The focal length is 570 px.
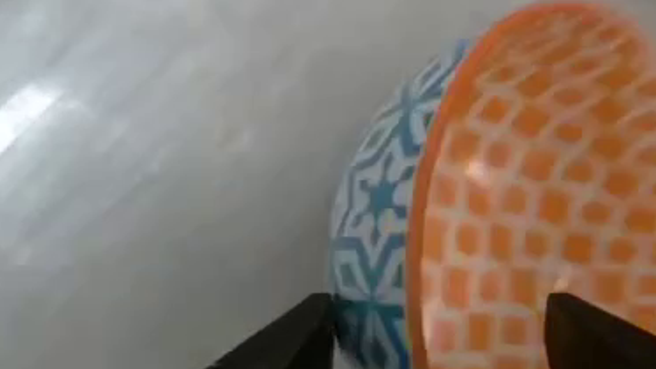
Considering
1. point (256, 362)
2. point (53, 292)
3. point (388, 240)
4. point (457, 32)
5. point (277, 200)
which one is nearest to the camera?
point (256, 362)

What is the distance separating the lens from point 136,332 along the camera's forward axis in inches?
6.00

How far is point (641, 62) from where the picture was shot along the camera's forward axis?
0.146m

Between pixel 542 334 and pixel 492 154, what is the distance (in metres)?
0.053

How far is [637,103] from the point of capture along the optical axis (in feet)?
0.499

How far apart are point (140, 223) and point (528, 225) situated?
10.8cm

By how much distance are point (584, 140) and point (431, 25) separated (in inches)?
2.49

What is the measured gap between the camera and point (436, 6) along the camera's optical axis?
0.190 meters

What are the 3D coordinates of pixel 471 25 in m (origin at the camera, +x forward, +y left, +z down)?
(0.194, -0.049, -0.054)

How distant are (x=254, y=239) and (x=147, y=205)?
0.030 meters

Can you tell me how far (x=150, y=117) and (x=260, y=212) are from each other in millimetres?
38

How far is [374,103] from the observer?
180 mm

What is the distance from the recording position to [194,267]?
159mm

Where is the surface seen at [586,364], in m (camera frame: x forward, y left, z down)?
(0.082, -0.040, 0.028)

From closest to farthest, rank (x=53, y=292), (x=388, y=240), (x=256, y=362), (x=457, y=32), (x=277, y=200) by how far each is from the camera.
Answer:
1. (x=256, y=362)
2. (x=388, y=240)
3. (x=53, y=292)
4. (x=277, y=200)
5. (x=457, y=32)

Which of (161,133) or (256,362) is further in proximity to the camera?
(161,133)

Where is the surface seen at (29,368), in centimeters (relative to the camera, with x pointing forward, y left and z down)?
(14.4, 7.2, 4.5)

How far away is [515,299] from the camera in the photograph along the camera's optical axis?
0.520ft

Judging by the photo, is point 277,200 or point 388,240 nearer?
point 388,240

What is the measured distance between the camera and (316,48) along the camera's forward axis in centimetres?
17.5

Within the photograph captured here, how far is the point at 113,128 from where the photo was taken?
155mm

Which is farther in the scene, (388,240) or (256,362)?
(388,240)

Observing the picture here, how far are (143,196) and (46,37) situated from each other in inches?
1.77
